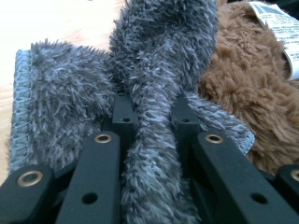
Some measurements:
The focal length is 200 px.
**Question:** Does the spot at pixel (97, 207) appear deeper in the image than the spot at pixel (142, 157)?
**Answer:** No

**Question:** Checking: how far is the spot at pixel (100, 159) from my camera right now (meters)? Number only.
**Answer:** 0.064

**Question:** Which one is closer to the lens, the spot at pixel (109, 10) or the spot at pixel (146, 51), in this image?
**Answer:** spot at pixel (146, 51)

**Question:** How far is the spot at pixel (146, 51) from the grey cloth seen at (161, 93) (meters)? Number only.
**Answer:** 0.025

